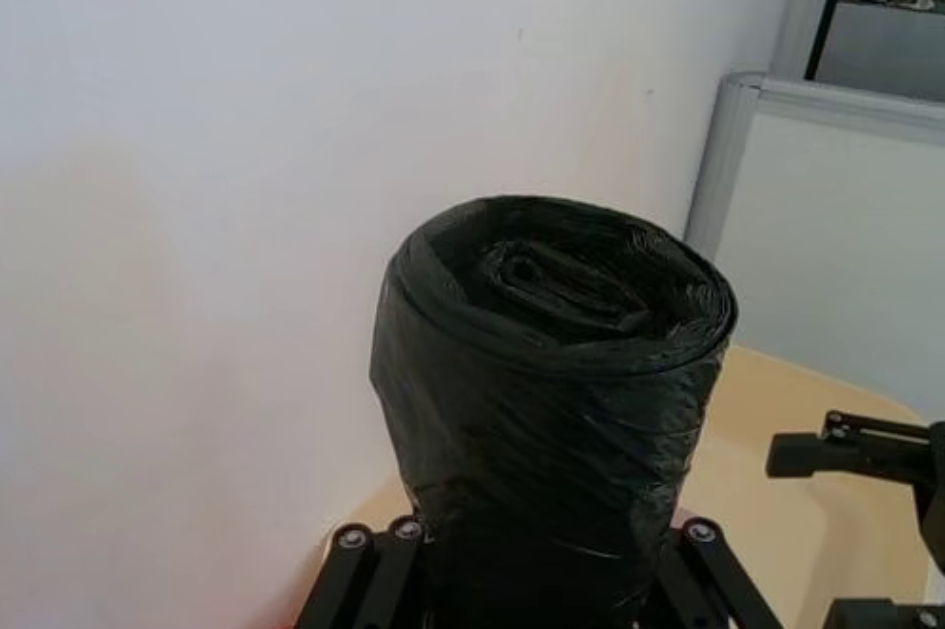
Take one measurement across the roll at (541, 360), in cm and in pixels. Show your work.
Real span ~ 7.5 cm
Edges: (461, 620), (589, 206)
Apparent span = sqrt((589 - 461)**2 + (620 - 206)**2) = 433 px
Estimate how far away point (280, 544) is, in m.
0.308
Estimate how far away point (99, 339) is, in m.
0.196
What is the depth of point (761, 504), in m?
0.528
